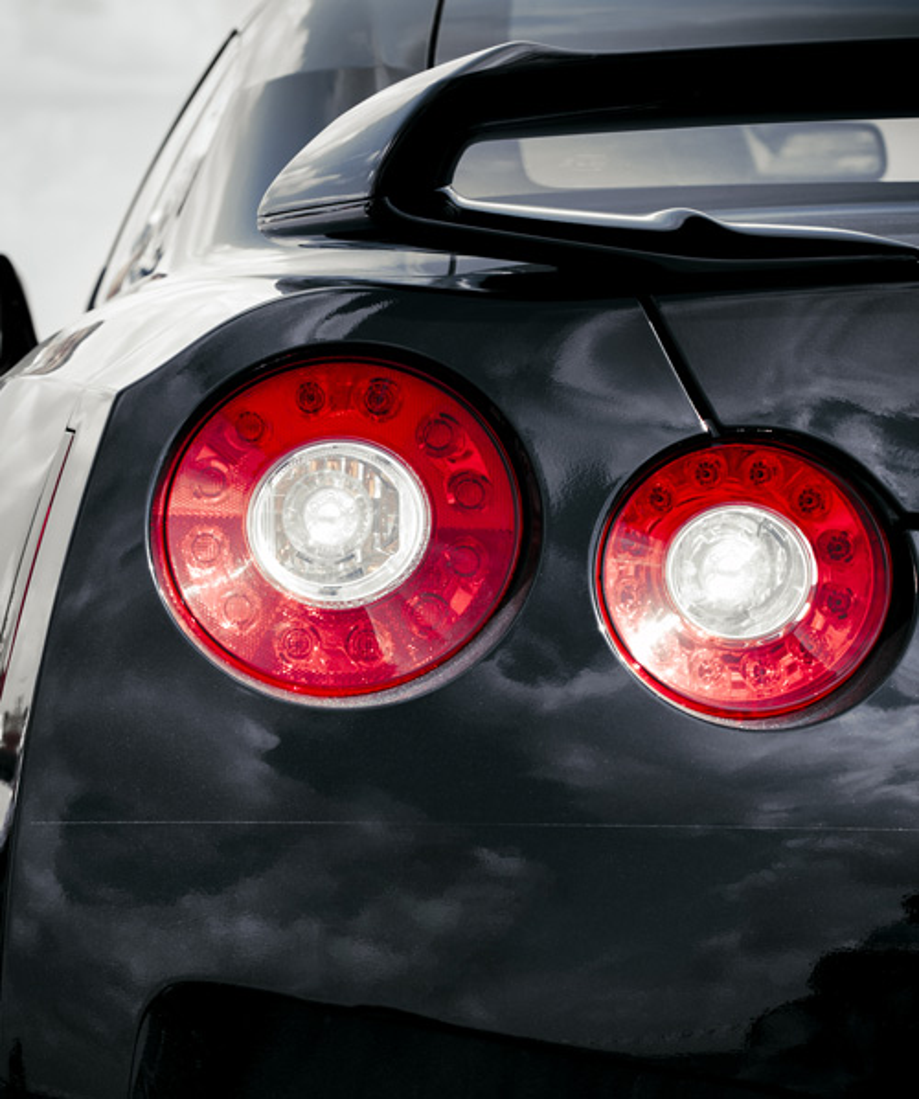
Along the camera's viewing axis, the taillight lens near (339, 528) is 1.05 metres out.
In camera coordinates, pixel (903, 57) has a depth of 1.16 metres.
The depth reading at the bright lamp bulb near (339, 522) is 1.05 metres.
